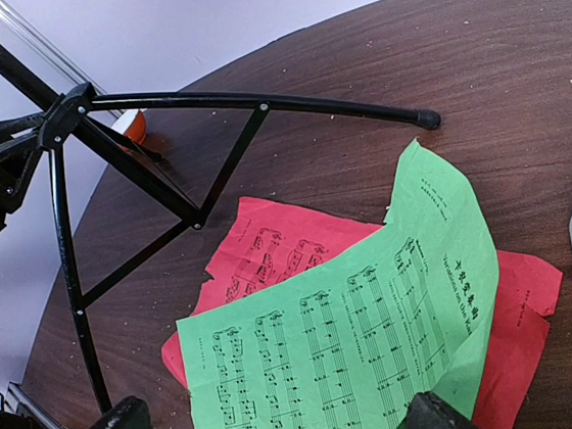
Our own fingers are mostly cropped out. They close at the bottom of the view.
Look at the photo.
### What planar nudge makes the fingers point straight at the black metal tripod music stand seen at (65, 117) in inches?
6.6 in left and 3.1 in up.

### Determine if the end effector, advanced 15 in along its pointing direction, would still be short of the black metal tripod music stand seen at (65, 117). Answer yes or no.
no

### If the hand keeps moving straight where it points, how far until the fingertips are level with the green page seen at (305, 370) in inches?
Around 4.7 in forward.

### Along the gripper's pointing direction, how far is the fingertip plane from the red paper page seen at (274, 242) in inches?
About 8.9 in.

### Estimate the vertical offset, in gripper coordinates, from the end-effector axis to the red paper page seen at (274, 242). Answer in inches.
You'd move 1.9 in down.

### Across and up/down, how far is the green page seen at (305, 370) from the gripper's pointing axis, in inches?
It's 0.9 in right and 4.1 in down in the gripper's frame.

